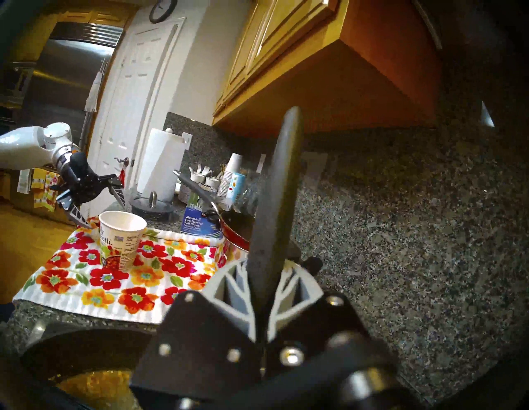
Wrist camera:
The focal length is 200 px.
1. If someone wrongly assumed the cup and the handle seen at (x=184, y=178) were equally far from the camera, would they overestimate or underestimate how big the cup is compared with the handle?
overestimate
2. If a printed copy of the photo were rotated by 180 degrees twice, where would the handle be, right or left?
left
